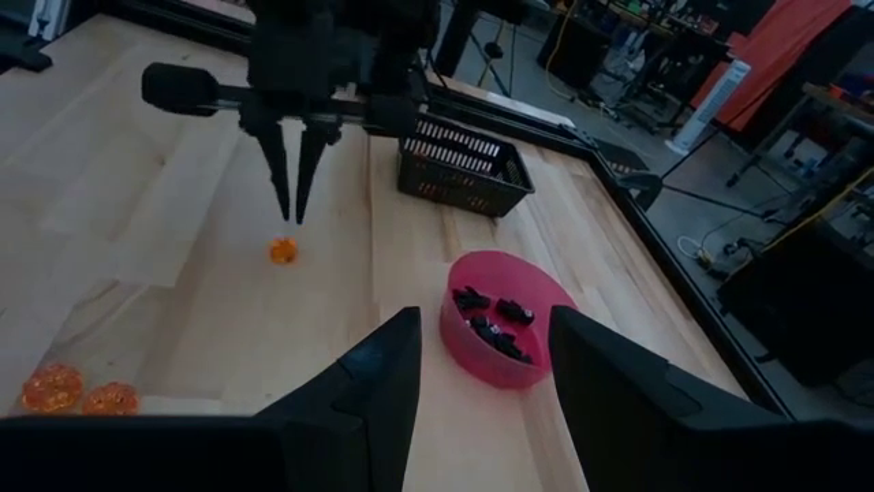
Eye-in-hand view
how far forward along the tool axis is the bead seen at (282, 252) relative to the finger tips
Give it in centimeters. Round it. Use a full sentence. Only counting the approach direction, the bead seen at (282, 252) is forward of the fingertip plane by 24 centimeters.
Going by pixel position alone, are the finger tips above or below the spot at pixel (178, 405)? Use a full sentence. In the picture, the finger tips are above the spot at pixel (178, 405).
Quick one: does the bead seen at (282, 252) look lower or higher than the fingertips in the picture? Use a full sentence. The bead seen at (282, 252) is higher in the picture.
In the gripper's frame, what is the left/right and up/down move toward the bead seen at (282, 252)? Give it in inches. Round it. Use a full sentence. In the end effector's frame, pointing the fingers straight at the bead seen at (282, 252) calls for a shift of 5 inches to the left and 3 inches down.
